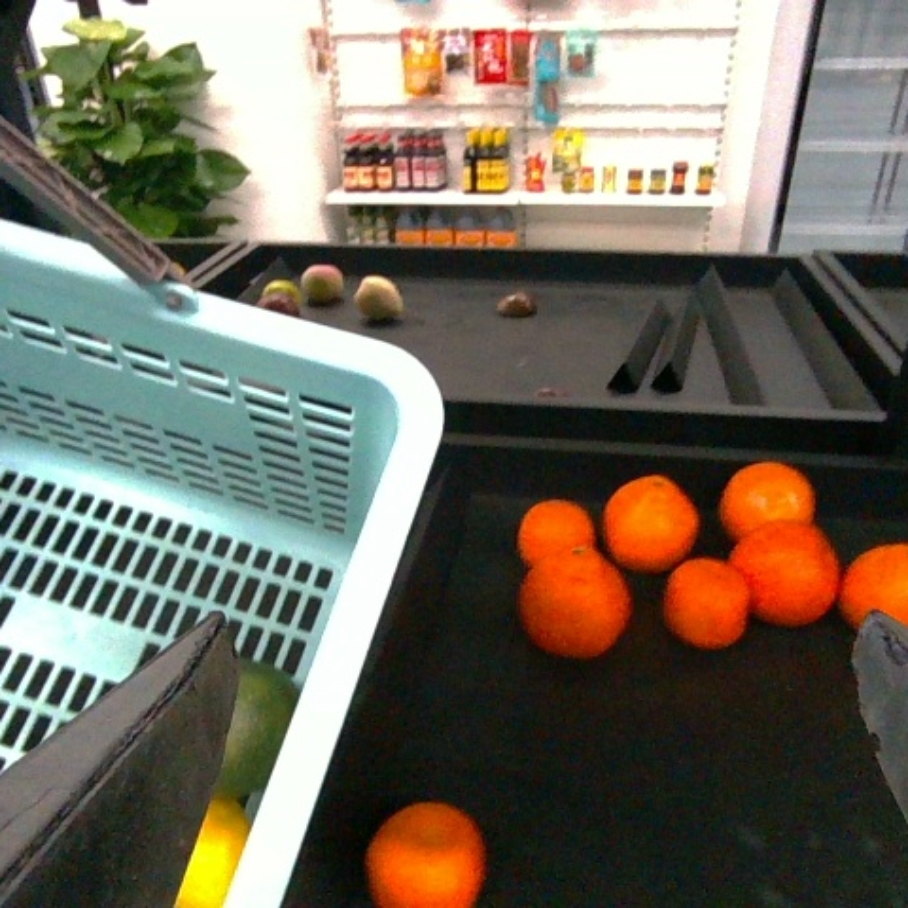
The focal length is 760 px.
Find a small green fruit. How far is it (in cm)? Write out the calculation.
Pixel: (379, 301)
Edge pixels: (354, 298), (401, 298)
Span in pixels = 401 - 354 = 47 px
Physical span ≈ 7.6 cm
Depth = focal length * physical span / span in pixels = 760 * 7.6 / 47 = 122.9 cm
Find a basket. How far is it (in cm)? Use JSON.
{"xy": [106, 454], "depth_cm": 45.6}
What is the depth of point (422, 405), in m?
0.311
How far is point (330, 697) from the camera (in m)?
0.260
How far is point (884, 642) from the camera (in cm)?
9.3
